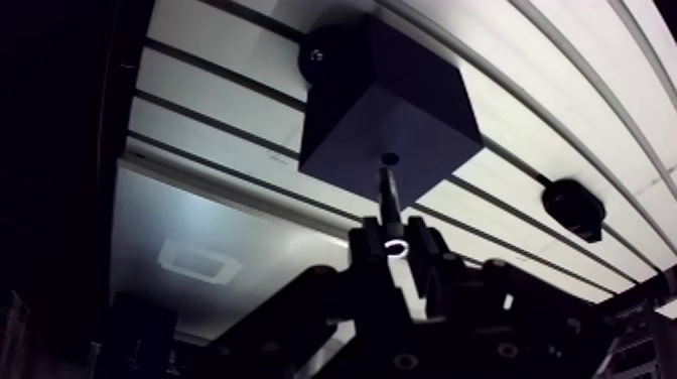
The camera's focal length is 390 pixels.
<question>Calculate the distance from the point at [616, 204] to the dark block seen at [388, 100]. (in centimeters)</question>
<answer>34</answer>
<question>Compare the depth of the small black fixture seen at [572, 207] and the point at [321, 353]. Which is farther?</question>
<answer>point at [321, 353]</answer>
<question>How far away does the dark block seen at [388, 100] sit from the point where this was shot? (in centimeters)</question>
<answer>17</answer>
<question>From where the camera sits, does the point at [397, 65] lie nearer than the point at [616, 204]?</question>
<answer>yep</answer>
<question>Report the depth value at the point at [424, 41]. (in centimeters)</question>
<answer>22</answer>
